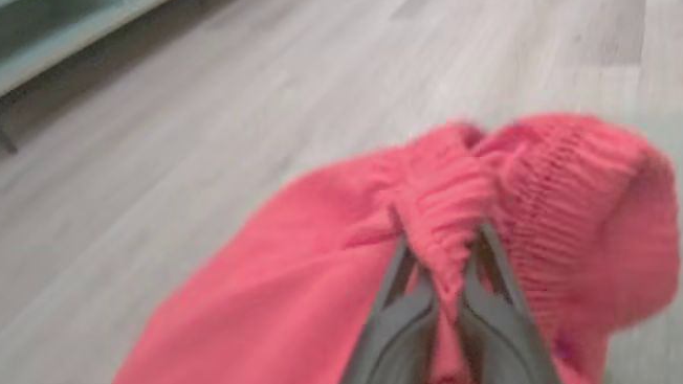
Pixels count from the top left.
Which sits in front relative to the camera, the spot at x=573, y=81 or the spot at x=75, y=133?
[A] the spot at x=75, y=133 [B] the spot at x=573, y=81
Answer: [B]
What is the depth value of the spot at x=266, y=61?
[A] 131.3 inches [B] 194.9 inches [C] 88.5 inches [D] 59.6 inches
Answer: [D]
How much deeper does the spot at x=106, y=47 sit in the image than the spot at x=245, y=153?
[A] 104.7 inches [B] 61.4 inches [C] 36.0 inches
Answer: [C]
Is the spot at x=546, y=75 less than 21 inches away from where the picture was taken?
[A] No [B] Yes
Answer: [A]
